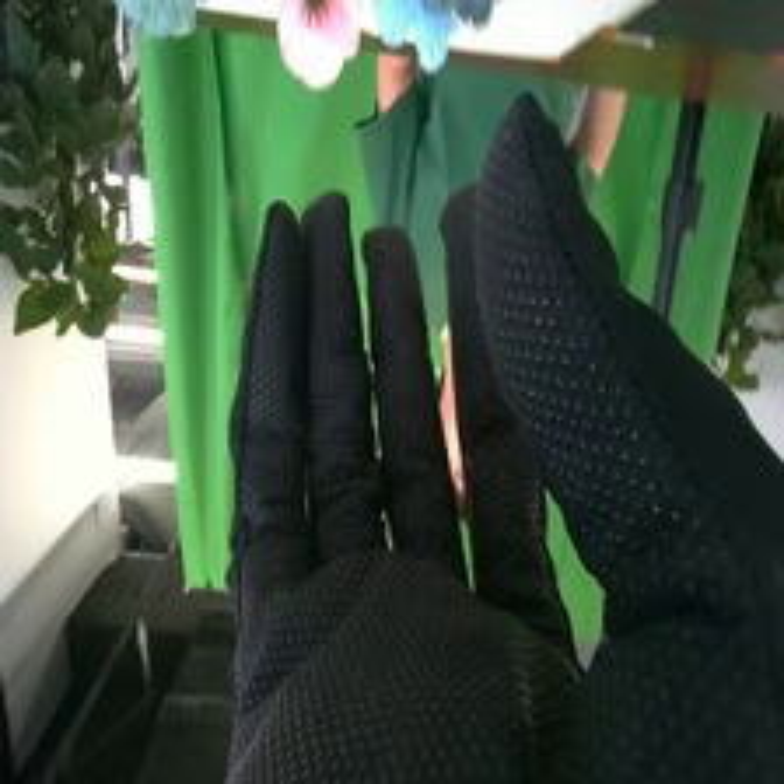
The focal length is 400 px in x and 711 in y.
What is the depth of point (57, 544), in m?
2.90
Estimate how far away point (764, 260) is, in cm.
245.0
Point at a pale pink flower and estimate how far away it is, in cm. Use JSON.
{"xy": [320, 40], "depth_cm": 22.1}
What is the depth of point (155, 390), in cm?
384.8
